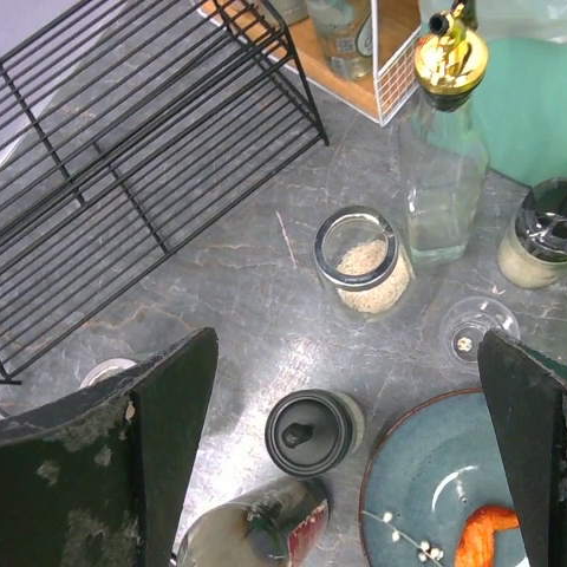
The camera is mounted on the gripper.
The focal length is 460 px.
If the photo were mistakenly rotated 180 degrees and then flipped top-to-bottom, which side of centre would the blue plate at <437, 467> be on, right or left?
Left.

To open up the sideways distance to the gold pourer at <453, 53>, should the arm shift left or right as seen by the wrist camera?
Left.

